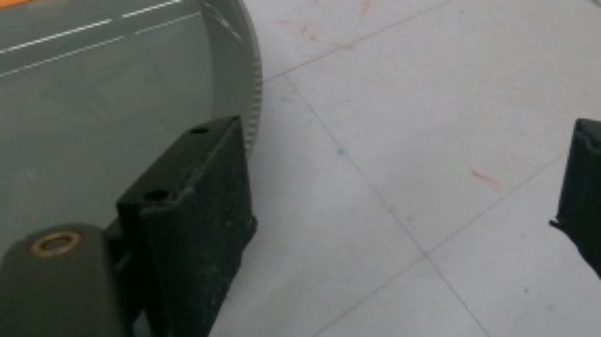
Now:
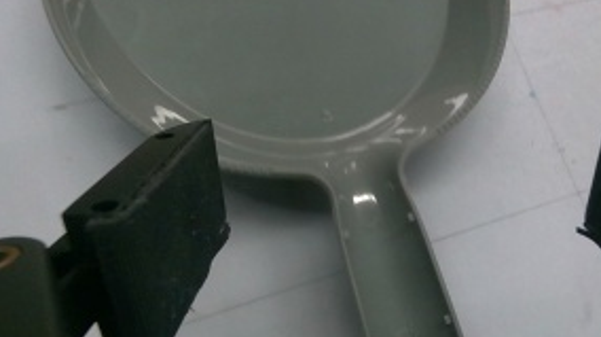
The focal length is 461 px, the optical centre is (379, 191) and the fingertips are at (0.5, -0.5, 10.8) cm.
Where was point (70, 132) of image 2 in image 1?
out of view
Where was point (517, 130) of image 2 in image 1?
[331, 200]
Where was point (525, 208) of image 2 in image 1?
[361, 298]
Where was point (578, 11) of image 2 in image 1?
[375, 45]
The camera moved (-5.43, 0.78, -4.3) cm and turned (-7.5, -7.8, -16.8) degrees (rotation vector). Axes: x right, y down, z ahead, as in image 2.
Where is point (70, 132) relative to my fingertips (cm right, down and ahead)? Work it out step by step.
Same point in image 1: out of view, so can't triangulate
Estimated depth ≈ 17.3 cm
Right of the camera = (x - centre x) * depth / focal length = (70 - 379) * 17.3 / 461 = -11.6 cm
Down from the camera = (y - centre y) * depth / focal length = (132 - 191) * 17.3 / 461 = -2.2 cm
From the fingertips = (right, down, depth) - fingertips = (-11.6, -2.2, 17.3) - (0.5, -0.5, 10.8) = (-12.1, -1.7, 6.5) cm
Between the fingers? no
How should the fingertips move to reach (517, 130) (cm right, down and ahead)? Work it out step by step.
Same point in image 1: (331, 200)
Lens distortion: small
With the camera's turn undone = (331, 200) rotated by (7.5, 7.8, 16.8) degrees = (401, 135)
Shift in x = 401 - 517 = -116 px
Pixels from centre = 401 - 379 = 22 px
Depth = (focal length * move right - pixels from centre * move ahead) / shift = (461 * (-5.43) - 22 * (-4.3)) / (-116) = (-2503.23 - (-94.6)) / (-116) = -2408.63 / (-116) = 20.8 cm
Right of the camera = (x - centre x) * depth / focal length = (517 - 379) * 20.8 / 461 = 6.2 cm
Down from the camera = (y - centre y) * depth / focal length = (130 - 191) * 20.8 / 461 = -2.8 cm
From the fingertips = (right, down, depth) - fingertips = (6.2, -2.8, 20.8) - (0.5, -0.5, 10.8) = (5.7, -2.3, 10.0) cm
Between the fingers? no
